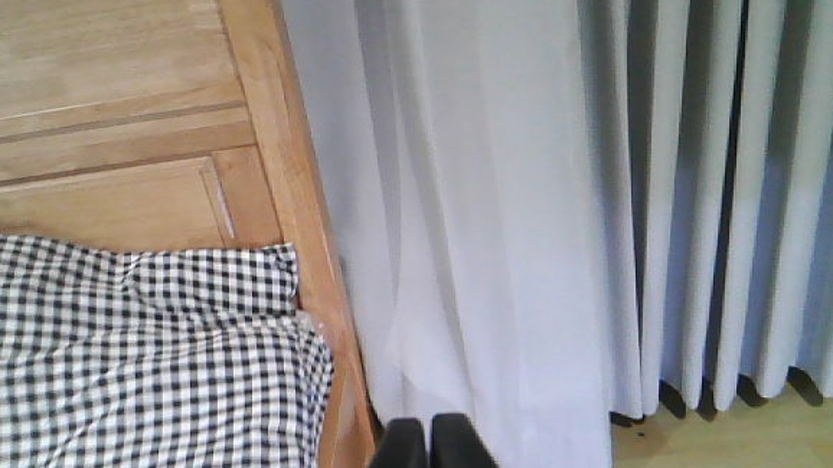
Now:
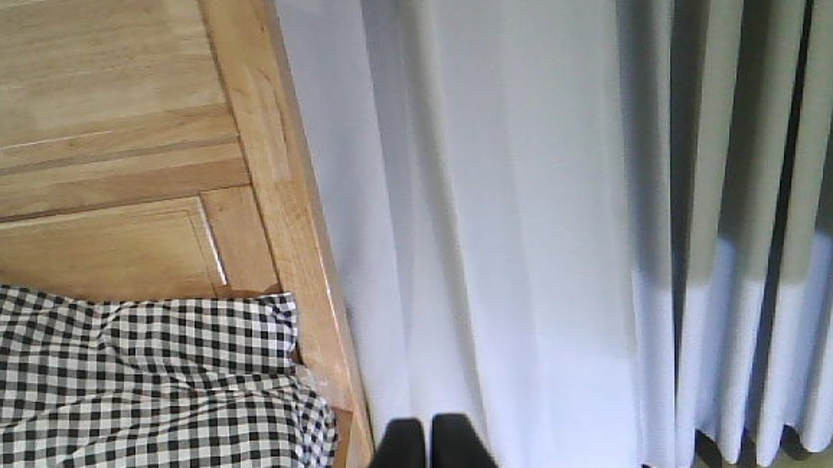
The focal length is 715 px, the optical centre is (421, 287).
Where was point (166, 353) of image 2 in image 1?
[182, 295]
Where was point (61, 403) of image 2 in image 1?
[92, 335]
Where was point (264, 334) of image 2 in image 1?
[268, 280]
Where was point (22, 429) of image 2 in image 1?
[60, 355]
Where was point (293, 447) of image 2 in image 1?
[296, 370]
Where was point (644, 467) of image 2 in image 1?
[613, 413]
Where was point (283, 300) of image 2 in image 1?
[284, 250]
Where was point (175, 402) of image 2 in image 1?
[192, 334]
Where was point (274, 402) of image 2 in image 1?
[279, 333]
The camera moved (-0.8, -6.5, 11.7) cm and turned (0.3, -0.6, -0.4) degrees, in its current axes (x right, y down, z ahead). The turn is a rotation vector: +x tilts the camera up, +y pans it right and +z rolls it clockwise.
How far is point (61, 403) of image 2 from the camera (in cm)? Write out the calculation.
In image 1: (92, 335)
Lens distortion: small
Without the rotation = (92, 335) rotated by (-0.3, 0.6, 0.4) degrees = (101, 336)
Shift in y = 336 - 403 = -67 px
Pixels from centre = 336 - 287 = 49 px
Depth = (focal length * move down - pixels from centre * move ahead) / shift = (715 * (-6.5) - 49 * 11.7) / (-67) = (-4647.5 - 573.3) / (-67) = -5220.8 / (-67) = 77.9 cm
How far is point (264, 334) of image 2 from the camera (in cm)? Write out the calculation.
In image 1: (268, 280)
Lens distortion: small
Without the rotation = (268, 280) rotated by (-0.3, 0.6, 0.4) degrees = (276, 283)
Shift in y = 283 - 334 = -51 px
Pixels from centre = 283 - 287 = -4 px
Depth = (focal length * move down - pixels from centre * move ahead) / shift = (715 * (-6.5) - (-4) * 11.7) / (-51) = (-4647.5 - (-46.8)) / (-51) = -4600.7 / (-51) = 90.2 cm
